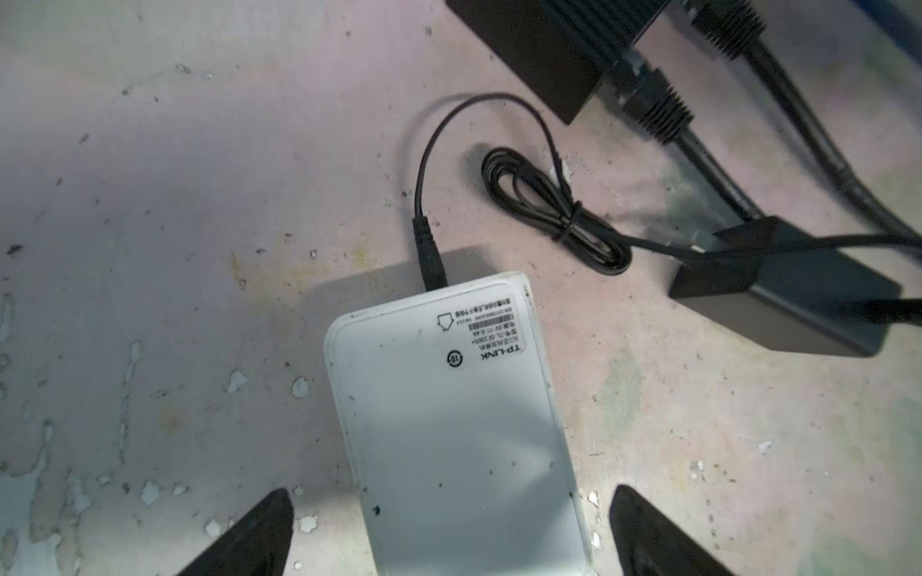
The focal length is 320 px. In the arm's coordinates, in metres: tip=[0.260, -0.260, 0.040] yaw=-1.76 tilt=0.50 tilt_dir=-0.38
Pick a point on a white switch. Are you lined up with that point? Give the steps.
White switch: at (464, 438)
Where the gripper would land: (442, 484)
Gap right in the image ≈ 0.007 m
Gap up in the image ≈ 0.013 m
Image right, in the arm's axes = (cos(yaw), sin(yaw)) = (cos(-1.76), sin(-1.76)) = (-0.188, -0.982)
Image up, in the arm's axes = (-sin(yaw), cos(yaw)) = (0.982, -0.188)
Move = gap right · image right + gap up · image up = 0.007 · (-0.188, -0.982) + 0.013 · (0.982, -0.188) = (0.011, -0.009) m
Target = tip + move = (0.260, -0.260) + (0.011, -0.009) = (0.271, -0.269) m
Distance to move = √(0.011² + (-0.009)²) = 0.014 m
Lined up (within 0.02 m)? 0.014 < 0.02, so yes
